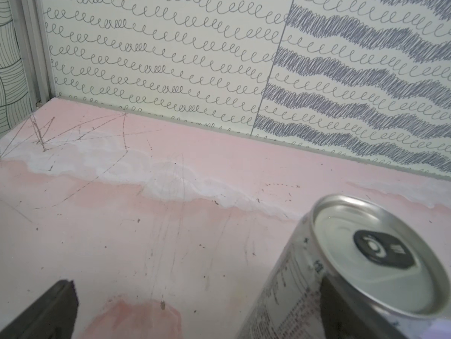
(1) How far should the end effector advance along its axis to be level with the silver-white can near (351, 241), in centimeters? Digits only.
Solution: 1.8
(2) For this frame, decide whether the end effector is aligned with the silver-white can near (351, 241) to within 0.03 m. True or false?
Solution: False.
